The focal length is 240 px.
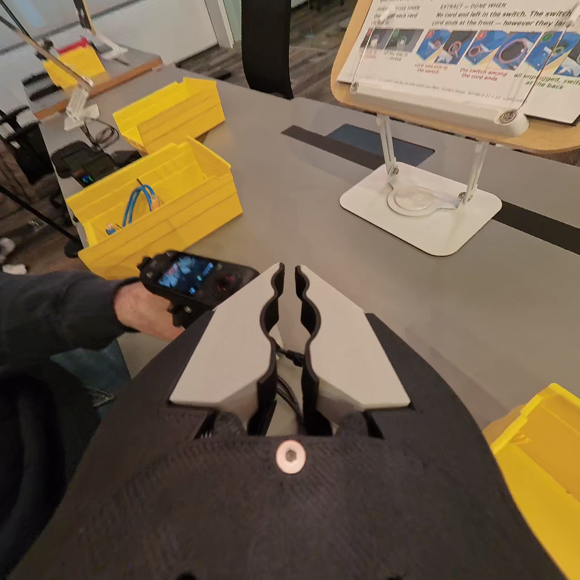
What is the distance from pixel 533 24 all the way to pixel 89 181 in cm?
96.8

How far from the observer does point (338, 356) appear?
77mm

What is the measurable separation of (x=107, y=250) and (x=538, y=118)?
0.56 meters

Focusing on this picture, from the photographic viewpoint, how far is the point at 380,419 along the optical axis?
6.1 centimetres

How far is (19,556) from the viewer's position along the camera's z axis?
0.22m

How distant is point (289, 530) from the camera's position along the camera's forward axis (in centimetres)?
4.1

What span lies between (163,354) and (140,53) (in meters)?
2.32

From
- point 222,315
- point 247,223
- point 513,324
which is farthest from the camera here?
point 247,223

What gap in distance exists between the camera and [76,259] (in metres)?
1.77

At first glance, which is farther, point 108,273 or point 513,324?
point 108,273

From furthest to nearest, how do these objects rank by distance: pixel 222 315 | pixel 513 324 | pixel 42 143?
pixel 42 143, pixel 513 324, pixel 222 315

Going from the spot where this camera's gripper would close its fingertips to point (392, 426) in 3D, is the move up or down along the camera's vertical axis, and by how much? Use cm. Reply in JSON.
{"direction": "down", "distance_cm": 4.8}

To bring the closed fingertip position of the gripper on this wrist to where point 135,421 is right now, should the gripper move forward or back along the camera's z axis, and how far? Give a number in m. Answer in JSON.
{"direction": "back", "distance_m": 0.094}

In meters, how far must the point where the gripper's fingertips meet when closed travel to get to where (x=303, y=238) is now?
0.30

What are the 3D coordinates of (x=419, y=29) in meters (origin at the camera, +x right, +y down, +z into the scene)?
(0.153, -0.308, 0.288)

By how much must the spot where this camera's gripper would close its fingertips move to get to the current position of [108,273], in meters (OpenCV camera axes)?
(-0.311, -0.014, 0.263)

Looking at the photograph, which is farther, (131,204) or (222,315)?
(131,204)

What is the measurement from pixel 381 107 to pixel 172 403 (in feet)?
1.32

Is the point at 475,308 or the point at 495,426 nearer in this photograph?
the point at 495,426

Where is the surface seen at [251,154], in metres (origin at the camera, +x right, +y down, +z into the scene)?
(-0.104, -0.363, 0.651)

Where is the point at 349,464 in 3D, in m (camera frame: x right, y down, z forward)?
(0.012, 0.035, 0.049)

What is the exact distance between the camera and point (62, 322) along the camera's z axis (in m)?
0.26

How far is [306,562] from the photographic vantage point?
0.04m

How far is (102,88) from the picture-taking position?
136.2cm

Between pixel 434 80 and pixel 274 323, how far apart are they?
0.35m

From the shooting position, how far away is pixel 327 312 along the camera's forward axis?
95 mm

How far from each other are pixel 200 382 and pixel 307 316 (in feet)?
0.17
